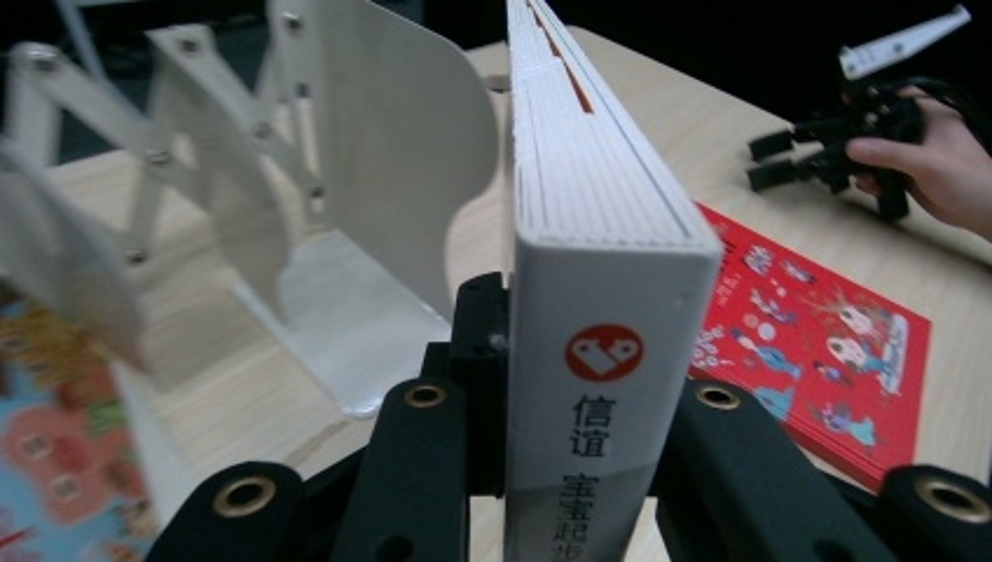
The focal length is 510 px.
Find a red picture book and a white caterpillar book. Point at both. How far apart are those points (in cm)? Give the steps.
Red picture book: pixel (808, 338), depth ≈ 35.1 cm
White caterpillar book: pixel (618, 249), depth ≈ 4.7 cm
Offset in the image plane ≈ 21.2 cm
Depth offset = 35.1 - 4.7 = 30.4 cm
Distance = sqrt(offset in the image plane^2 + depth offset^2) = sqrt(21.2^2 + 30.4^2) = 37.1 cm
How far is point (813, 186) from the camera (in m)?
0.522
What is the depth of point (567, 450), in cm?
6.2
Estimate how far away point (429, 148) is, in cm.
25.8
